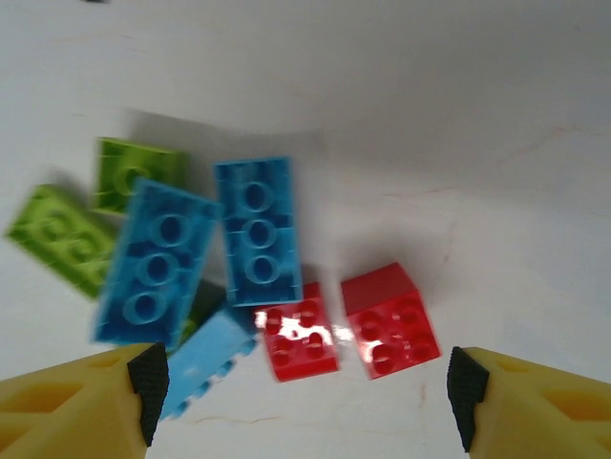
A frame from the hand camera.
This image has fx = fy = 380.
Prompt: If the blue lego @ [255, 193] drifted to the left in the image, would it gain clearance from the small lime green lego @ [53, 227]?
A. no
B. yes
Response: A. no

Prompt: If the camera rolled a full turn around its lens axis, which side of the image would the small lime green lego @ [53, 227] be on, right or left?
A. right
B. left
Response: B. left

Prompt: A graduated filter darkens the photo progressively toward its bottom edge. Which of the blue brick @ [225, 337] or the blue lego @ [255, 193] gets darkened more?
A. the blue lego
B. the blue brick
Response: B. the blue brick

